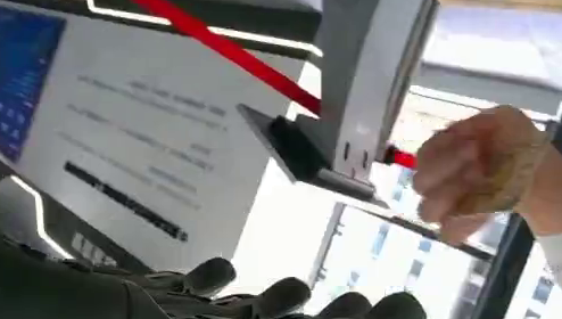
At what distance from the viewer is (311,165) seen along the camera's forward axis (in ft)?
3.994

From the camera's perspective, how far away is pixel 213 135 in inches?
132.08

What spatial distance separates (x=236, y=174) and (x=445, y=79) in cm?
157.0

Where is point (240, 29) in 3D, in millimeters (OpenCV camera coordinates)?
(-284, -917, 3521)

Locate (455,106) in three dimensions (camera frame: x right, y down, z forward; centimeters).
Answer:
(122.9, -37.0, 346.5)

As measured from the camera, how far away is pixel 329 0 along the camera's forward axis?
1.362 meters

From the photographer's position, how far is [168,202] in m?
3.449

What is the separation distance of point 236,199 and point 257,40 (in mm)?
1113

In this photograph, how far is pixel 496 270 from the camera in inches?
116.39

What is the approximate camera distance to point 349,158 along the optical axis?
4.264 ft

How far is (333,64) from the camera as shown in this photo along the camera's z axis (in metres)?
1.300

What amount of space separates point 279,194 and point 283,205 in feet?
0.369

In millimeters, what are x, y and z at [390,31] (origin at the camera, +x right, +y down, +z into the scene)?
(296, -343, 1335)

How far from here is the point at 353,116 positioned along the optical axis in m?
1.285

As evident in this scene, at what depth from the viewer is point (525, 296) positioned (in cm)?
288.8
